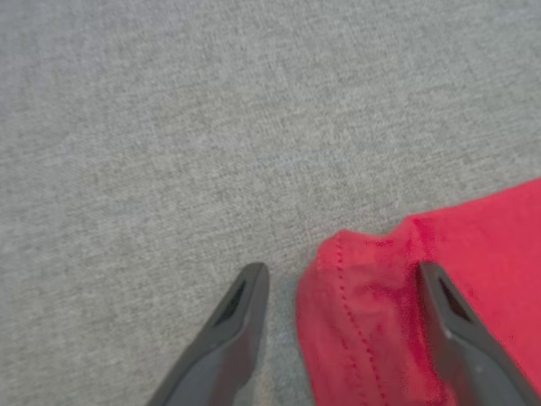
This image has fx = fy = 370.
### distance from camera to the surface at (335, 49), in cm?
12.4

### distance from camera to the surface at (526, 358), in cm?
8.4

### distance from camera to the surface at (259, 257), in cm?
10.2

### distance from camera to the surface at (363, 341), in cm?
9.0

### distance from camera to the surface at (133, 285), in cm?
10.4

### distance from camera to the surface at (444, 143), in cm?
10.8

